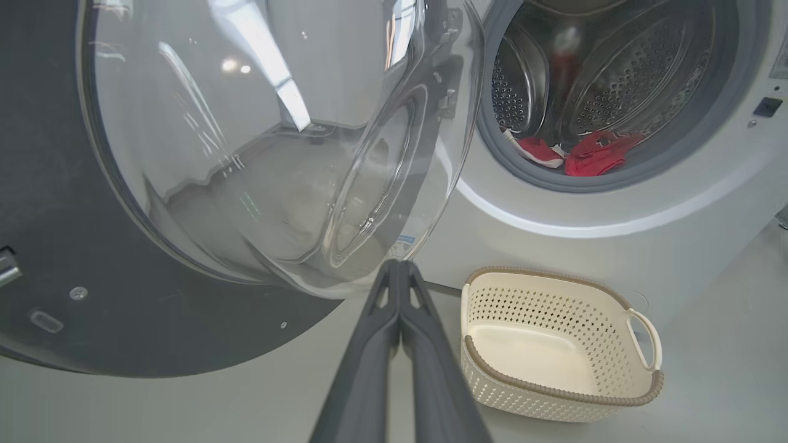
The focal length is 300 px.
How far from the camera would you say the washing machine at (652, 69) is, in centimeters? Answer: Depth: 54.4 cm.
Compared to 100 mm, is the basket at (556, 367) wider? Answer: yes
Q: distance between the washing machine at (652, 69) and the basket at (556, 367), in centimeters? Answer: I get 57.9 cm.
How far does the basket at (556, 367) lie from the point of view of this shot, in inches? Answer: Approximately 20.3 in.
